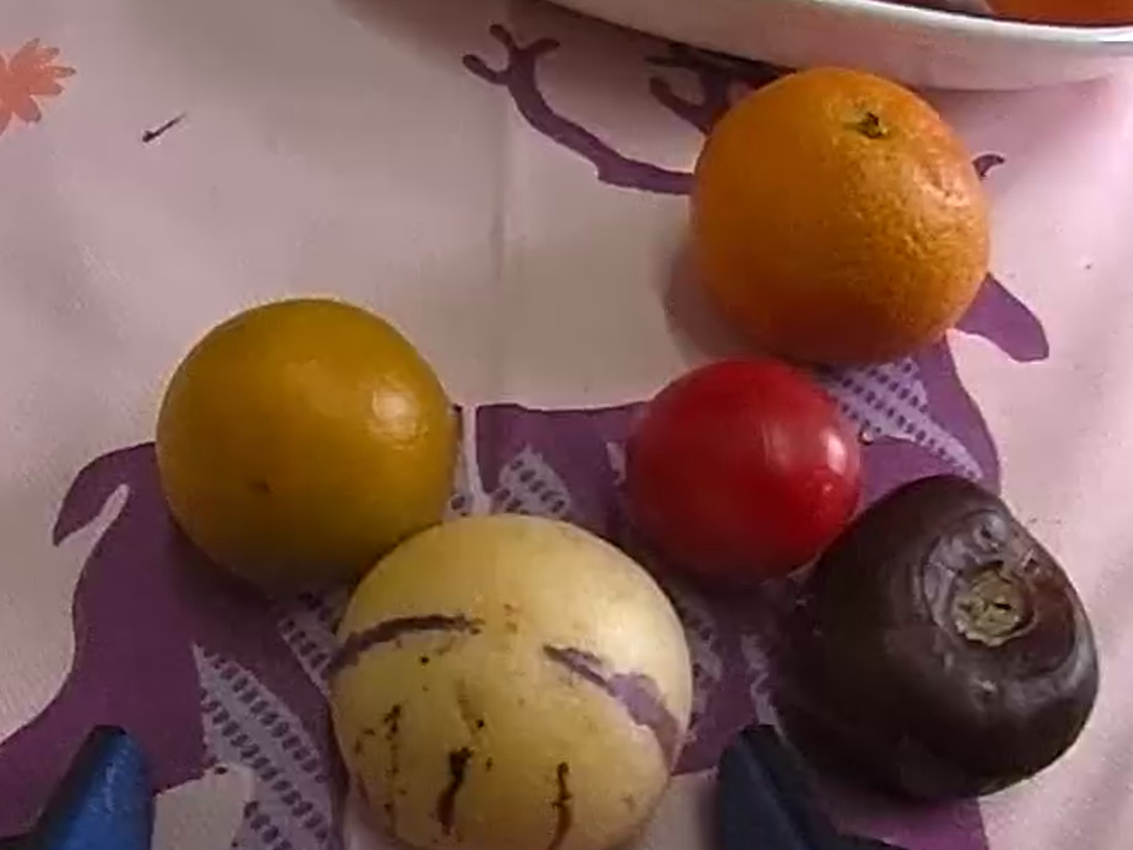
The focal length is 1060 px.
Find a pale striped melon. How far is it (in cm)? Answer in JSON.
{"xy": [508, 715], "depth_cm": 10.1}
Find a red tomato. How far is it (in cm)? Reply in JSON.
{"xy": [742, 469], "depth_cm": 12.3}
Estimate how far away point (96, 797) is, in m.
0.102
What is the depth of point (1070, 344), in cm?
16.5
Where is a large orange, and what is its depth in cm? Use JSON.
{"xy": [840, 236], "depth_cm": 13.4}
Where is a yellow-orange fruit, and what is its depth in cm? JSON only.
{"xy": [304, 442], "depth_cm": 11.7}
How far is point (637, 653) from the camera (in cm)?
10.7
